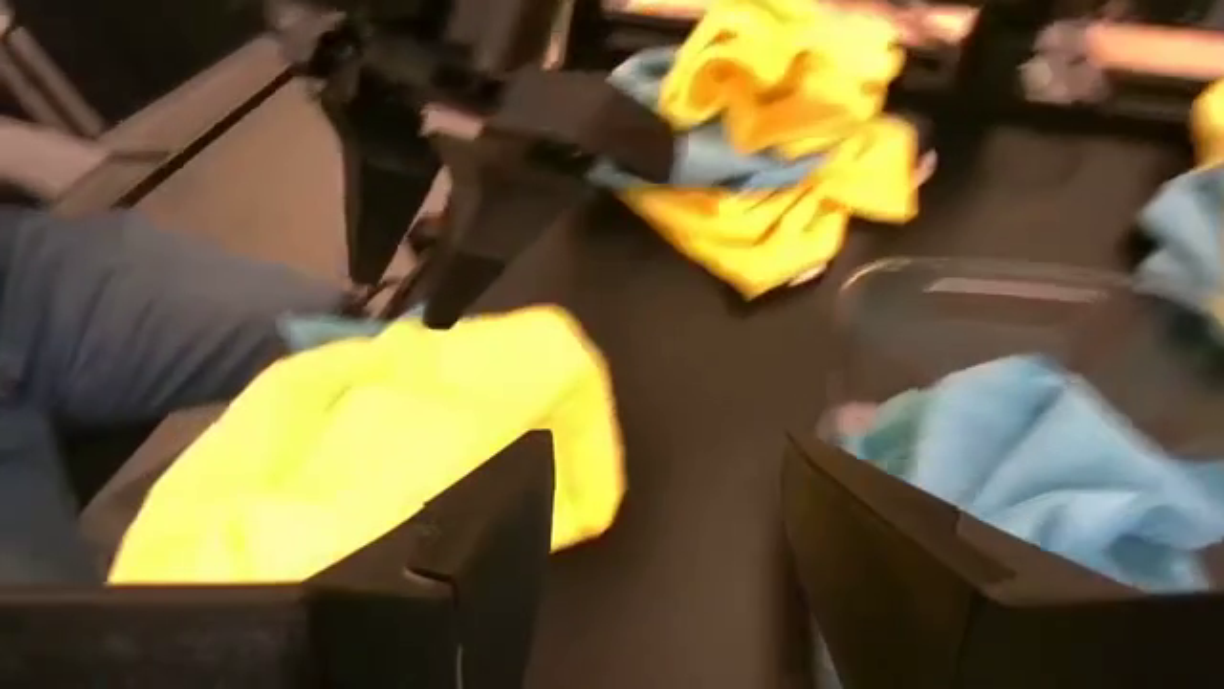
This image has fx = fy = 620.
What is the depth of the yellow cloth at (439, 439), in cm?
30.4
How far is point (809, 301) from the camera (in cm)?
41.0
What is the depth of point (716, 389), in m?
0.372
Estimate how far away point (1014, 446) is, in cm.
22.9
